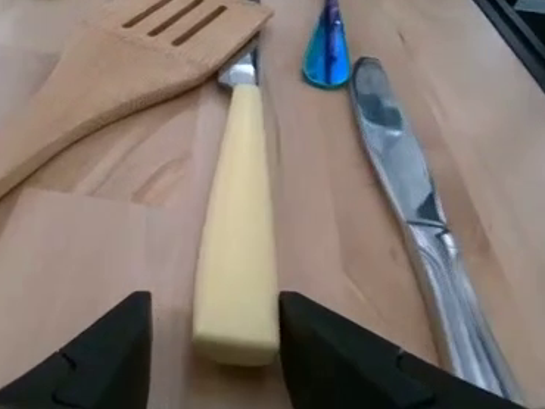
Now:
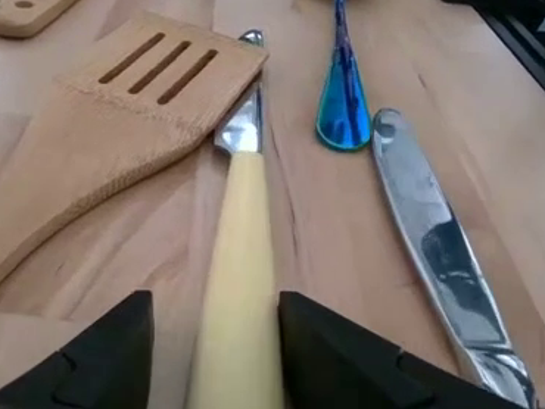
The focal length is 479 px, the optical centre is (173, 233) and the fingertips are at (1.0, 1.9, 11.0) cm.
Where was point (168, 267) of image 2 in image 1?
[175, 163]
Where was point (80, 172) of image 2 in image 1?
[103, 93]
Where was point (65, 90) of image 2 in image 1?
[93, 31]
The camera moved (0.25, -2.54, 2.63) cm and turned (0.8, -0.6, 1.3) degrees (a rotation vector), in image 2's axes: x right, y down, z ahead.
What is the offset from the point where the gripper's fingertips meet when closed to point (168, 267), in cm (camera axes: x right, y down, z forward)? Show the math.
In image 1: (175, 163)
Lens distortion: small
With the camera's turn undone = (175, 163) rotated by (-0.8, 0.6, -1.3) degrees = (178, 170)
Shift in y = 170 − 267 = -97 px
Pixels from centre = 170 − 233 = -63 px
Depth = (focal length × move down − pixels from centre × move ahead) / shift = (479 × (-2.54) − (-63) × 2.63) / (-97) = (-1216.66 − (-165.69)) / (-97) = -1050.97 / (-97) = 10.8 cm
Right of the camera = (x − centre x) × depth / focal length = (168 − 173) × 10.8 / 479 = -0.1 cm
Down from the camera = (y − centre y) × depth / focal length = (267 − 233) × 10.8 / 479 = 0.8 cm
From the fingertips = (right, down, depth) − fingertips = (-0.1, 0.8, 10.8) − (1.0, 1.9, 11.0) = (-1.1, -1.1, -0.2) cm
Would the fingertips close on that exact spot? maybe
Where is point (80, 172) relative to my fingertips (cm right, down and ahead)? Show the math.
In image 1: (103, 93)
Lens distortion: small
With the camera's turn undone = (103, 93) rotated by (-0.8, 0.6, -1.3) degrees = (105, 102)
Shift in y = 102 − 172 = -70 px
Pixels from centre = 102 − 233 = -131 px
Depth = (focal length × move down − pixels from centre × move ahead) / shift = (479 × (-2.54) − (-131) × 2.63) / (-70) = (-1216.66 − (-344.53)) / (-70) = -872.13 / (-70) = 12.5 cm
Right of the camera = (x − centre x) × depth / focal length = (80 − 173) × 12.5 / 479 = -2.4 cm
Down from the camera = (y − centre y) × depth / focal length = (172 − 233) × 12.5 / 479 = -1.6 cm
From the fingertips = (right, down, depth) − fingertips = (-2.4, -1.6, 12.5) − (1.0, 1.9, 11.0) = (-3.4, -3.5, 1.5) cm
Would the fingertips close on that exact spot? no
